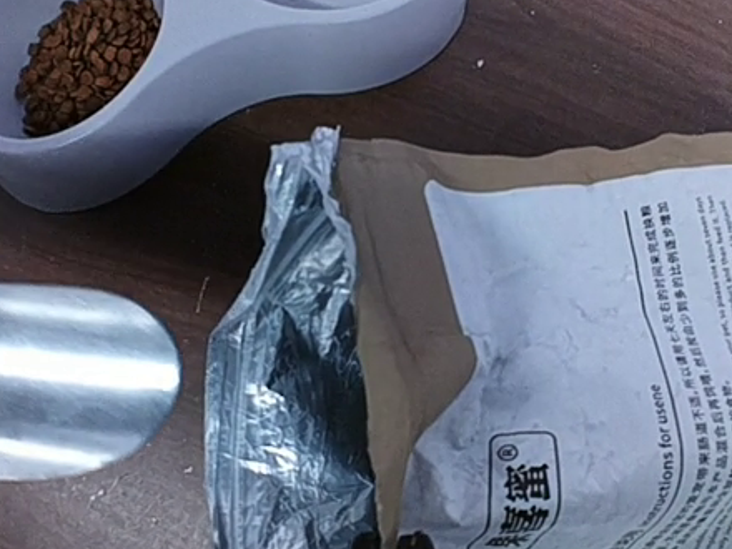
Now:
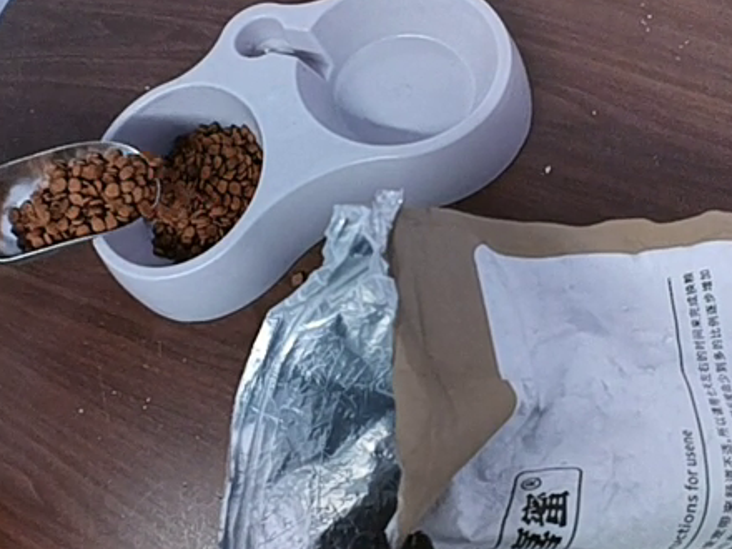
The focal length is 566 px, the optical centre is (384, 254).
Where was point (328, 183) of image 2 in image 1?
[236, 48]
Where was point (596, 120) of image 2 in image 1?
[534, 20]
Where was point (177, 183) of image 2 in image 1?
[57, 50]
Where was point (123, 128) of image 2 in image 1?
out of view
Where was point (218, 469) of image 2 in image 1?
hidden
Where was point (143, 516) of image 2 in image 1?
hidden
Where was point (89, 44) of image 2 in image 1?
out of view
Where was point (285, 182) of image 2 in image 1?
[184, 44]
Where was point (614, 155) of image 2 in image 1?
[552, 57]
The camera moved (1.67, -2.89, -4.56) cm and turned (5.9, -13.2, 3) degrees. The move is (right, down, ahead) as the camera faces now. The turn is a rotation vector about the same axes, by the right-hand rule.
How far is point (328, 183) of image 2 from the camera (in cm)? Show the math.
In image 1: (236, 48)
Lens distortion: too large to triangulate
Estimated depth ≈ 31.1 cm
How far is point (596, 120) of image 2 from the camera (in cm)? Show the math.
In image 1: (534, 20)
Lens distortion: too large to triangulate
Estimated depth ≈ 34.3 cm
